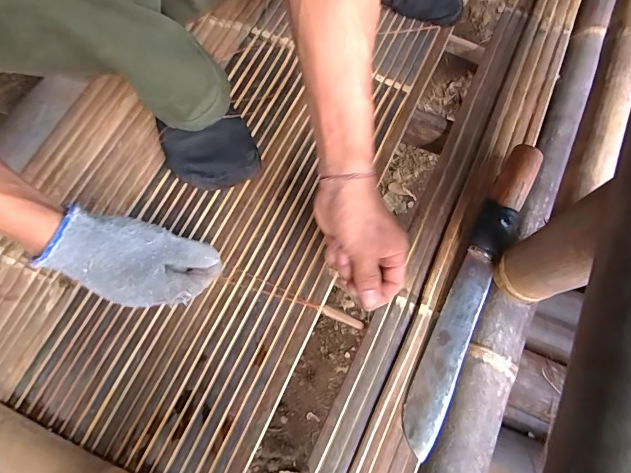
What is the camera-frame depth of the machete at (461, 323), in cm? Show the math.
Edge pixels: (527, 145), (409, 449)
Actual size across the view ≈ 34.7 cm
Size in the image = √((527 − 409)² + (449 − 145)²) = 326 px
Focal length ≈ 390 px
Distance = focal length × actual size ÷ size in the image = 390 × 34.7 ÷ 326 = 41.5 cm
